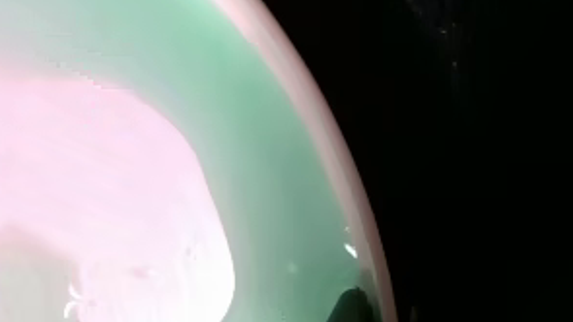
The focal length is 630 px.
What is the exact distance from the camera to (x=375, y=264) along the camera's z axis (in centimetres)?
9.4

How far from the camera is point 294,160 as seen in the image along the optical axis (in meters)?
0.10

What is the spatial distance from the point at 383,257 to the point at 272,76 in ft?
0.10

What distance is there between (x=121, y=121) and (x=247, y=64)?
2.4 cm

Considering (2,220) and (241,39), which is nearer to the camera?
(241,39)

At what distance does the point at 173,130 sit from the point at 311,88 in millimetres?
24

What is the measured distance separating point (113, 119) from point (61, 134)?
0.034 ft

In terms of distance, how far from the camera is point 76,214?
112 mm

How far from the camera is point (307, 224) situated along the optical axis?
0.10 m

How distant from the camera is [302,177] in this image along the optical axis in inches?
3.80

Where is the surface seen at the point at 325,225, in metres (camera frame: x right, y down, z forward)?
(0.006, 0.010, 0.096)

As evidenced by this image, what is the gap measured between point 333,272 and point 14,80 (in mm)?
62

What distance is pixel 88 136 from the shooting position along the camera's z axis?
108mm

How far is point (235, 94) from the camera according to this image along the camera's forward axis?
3.87 inches

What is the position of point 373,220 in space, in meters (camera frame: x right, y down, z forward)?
(0.013, 0.009, 0.094)

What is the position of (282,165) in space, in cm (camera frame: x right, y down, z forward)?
(0.0, 0.1, 9.7)

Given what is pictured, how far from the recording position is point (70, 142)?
11.0 cm

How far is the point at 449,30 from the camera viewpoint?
0.291 ft

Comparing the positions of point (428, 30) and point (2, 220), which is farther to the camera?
point (2, 220)
